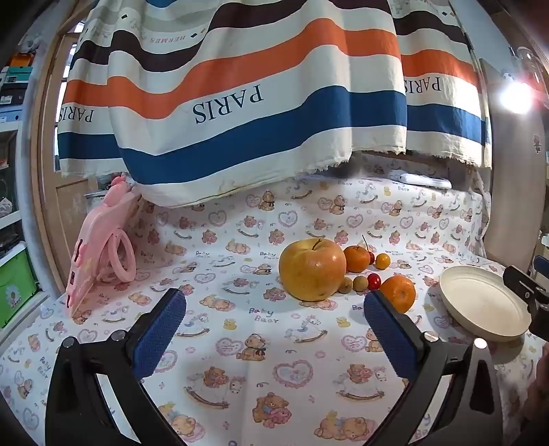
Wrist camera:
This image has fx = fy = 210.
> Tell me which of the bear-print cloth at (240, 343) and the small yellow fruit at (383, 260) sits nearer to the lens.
The bear-print cloth is nearer the lens.
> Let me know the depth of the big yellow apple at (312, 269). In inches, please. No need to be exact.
The depth is 9 in.
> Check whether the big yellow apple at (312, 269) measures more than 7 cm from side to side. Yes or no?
yes
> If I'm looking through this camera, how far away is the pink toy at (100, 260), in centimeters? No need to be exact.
About 25 cm from the camera.
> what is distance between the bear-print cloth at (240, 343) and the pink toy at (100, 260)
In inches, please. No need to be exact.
10 in
